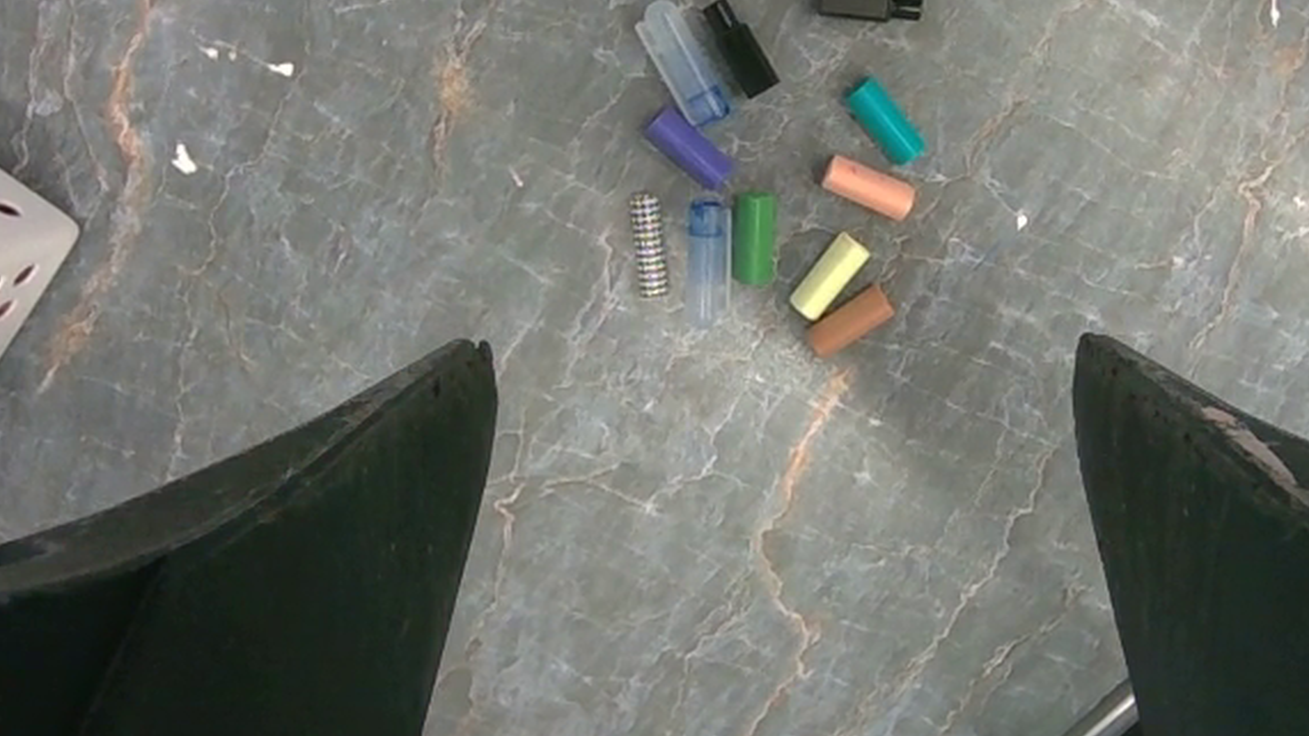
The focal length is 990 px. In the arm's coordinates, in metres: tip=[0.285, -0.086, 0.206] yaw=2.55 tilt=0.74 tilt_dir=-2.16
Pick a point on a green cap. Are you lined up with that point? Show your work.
Green cap: at (753, 228)
Where the gripper would land, going straight down: (787, 204)
Error right in the image ≈ -0.011 m
Error up in the image ≈ -0.007 m
Image right, in the arm's axes = (cos(yaw), sin(yaw)) = (cos(2.55), sin(2.55)) = (-0.830, 0.558)
Image up, in the arm's axes = (-sin(yaw), cos(yaw)) = (-0.558, -0.830)
Move = error right · image right + error up · image up = -0.011 · (-0.830, 0.558) + (-0.007) · (-0.558, -0.830) = (0.013, 0.000) m
Target = tip + move = (0.285, -0.086) + (0.013, 0.000) = (0.298, -0.086) m
Length of the move = √(0.013² + 0.000²) = 0.013 m
Lined up (within 0.02 m)? 0.013 < 0.02, so yes
